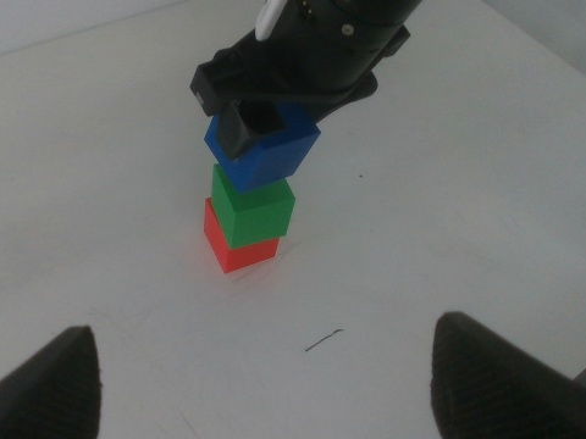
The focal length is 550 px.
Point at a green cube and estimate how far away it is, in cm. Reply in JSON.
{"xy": [254, 212], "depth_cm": 41.9}
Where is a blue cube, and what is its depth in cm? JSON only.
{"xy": [270, 162], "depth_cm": 36.0}
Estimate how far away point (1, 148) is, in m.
0.571
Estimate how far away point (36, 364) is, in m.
0.097
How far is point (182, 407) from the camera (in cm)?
42.4
